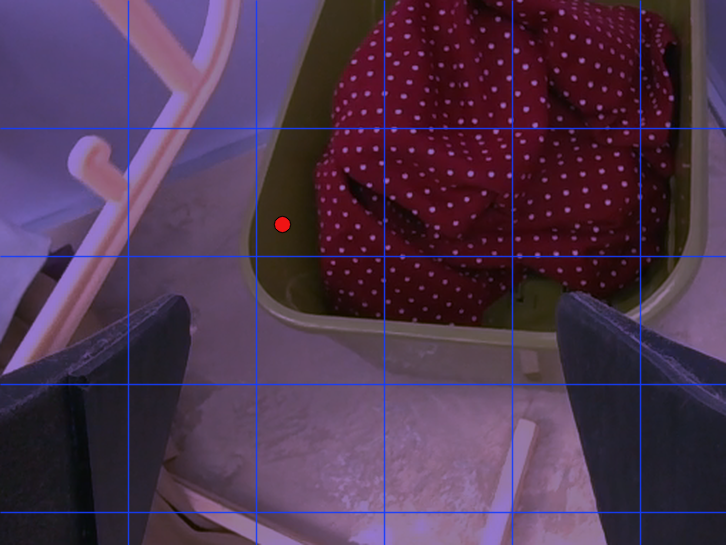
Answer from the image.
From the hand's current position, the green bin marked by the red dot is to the left.
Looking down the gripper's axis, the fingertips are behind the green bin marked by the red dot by 0.204 metres.
